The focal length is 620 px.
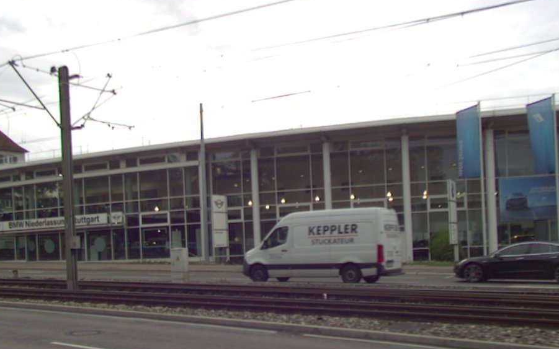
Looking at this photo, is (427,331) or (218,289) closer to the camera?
(427,331)

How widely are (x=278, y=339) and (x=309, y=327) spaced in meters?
0.89

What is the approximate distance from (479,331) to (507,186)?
106ft

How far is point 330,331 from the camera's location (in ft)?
34.9

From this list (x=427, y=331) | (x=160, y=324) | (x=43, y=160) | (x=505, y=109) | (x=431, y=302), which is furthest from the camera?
(x=43, y=160)

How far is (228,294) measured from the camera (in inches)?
706

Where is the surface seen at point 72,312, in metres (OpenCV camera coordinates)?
(-4.96, 3.20, 14.25)

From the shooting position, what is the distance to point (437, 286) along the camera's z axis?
18027 millimetres

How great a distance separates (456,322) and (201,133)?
3265 cm

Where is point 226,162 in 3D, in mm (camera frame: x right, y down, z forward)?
(-3987, -855, 45694)

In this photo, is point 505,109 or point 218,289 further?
point 505,109

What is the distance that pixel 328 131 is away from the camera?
4151cm

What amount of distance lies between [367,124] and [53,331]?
32095 mm

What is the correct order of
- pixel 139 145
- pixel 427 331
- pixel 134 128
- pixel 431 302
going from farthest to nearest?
pixel 139 145, pixel 134 128, pixel 431 302, pixel 427 331

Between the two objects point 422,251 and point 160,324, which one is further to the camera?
point 422,251

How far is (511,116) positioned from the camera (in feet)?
131

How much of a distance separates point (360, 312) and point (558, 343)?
4.09m

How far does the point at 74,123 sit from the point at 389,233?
37.8 ft

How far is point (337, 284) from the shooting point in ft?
65.0

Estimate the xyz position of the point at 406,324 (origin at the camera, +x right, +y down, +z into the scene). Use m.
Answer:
(2.33, 2.71, 11.46)

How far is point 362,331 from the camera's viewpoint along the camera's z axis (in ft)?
33.7

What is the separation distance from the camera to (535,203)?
4023 centimetres

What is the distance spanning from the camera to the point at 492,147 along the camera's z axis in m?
40.7
